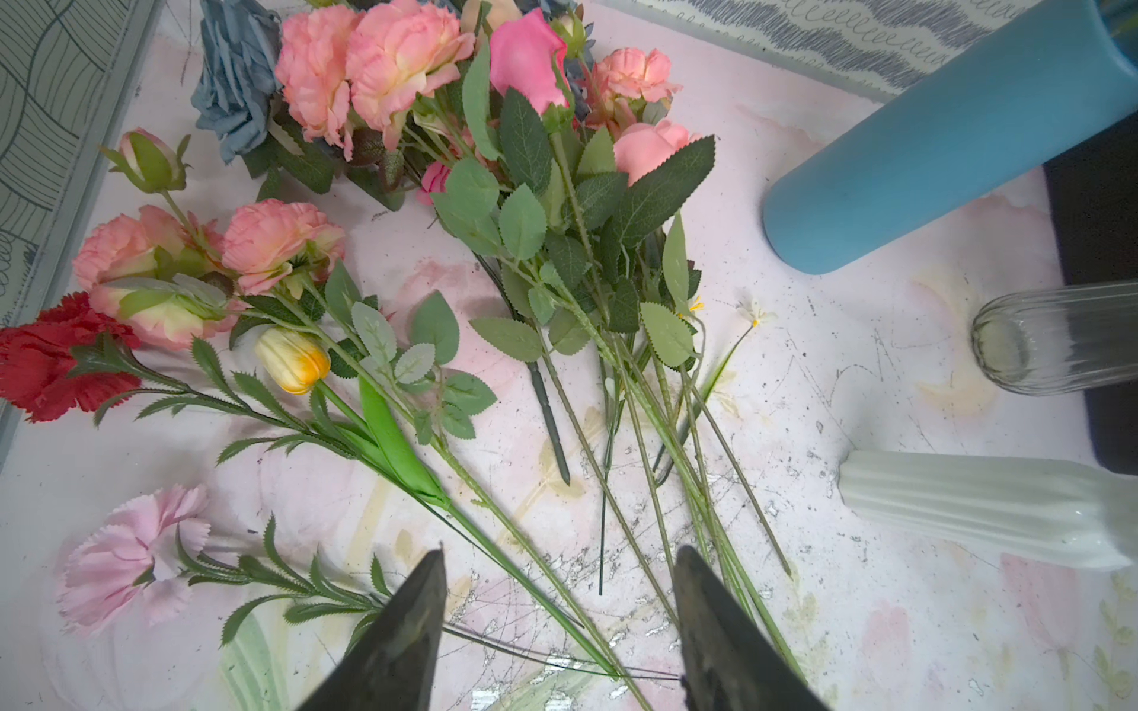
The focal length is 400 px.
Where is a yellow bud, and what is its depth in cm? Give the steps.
Pixel: (294, 359)
Edges: (268, 330), (315, 384)
Apparent span = √((315 − 268)² + (384 − 330)²) = 72 px
Actual span ≈ 4.3 cm
Distance = focal length × actual span ÷ apparent span = 400 × 4.3 ÷ 72 = 23.9 cm
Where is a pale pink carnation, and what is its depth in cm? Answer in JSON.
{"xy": [124, 564], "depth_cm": 20.5}
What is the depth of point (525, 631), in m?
0.28
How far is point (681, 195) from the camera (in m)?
0.21
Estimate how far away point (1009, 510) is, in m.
0.25
